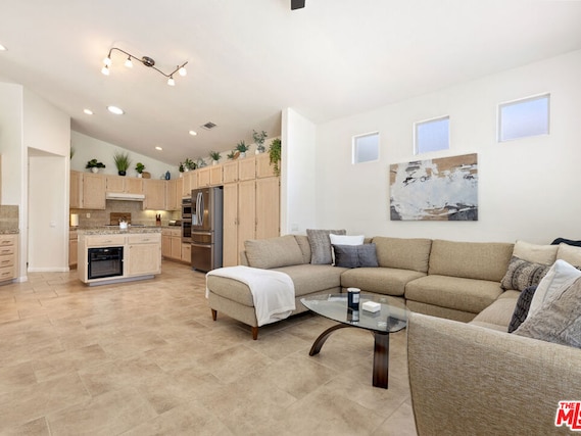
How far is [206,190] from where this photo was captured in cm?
593

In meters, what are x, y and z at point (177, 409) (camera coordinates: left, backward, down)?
(0.66, -1.67, 1.12)

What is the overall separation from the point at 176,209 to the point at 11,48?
15.4 ft

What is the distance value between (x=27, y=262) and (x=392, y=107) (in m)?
6.92

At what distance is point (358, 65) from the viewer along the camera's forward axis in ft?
11.5

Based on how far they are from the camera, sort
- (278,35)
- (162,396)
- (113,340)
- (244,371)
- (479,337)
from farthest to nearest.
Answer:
(278,35)
(113,340)
(244,371)
(162,396)
(479,337)

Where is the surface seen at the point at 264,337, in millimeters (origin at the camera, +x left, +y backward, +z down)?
(249, -2783, 1142)

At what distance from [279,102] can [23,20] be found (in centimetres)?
321

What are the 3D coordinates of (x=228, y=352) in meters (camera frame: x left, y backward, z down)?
(0.53, -2.42, 1.13)

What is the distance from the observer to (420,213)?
13.2ft

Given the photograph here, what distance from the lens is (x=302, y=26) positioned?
2.98 metres

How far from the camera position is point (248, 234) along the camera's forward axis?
5310 millimetres

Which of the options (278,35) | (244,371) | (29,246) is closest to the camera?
(244,371)

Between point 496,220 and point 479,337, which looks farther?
point 496,220

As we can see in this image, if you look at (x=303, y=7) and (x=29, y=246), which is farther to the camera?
(x=29, y=246)

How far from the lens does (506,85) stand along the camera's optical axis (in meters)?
3.41

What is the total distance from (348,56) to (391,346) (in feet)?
10.1

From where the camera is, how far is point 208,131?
5774 mm

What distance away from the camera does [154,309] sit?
353 cm

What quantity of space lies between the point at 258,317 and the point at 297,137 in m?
3.09

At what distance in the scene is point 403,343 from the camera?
2.72 metres

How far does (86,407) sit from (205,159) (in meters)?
6.28

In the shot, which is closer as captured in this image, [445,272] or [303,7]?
[303,7]
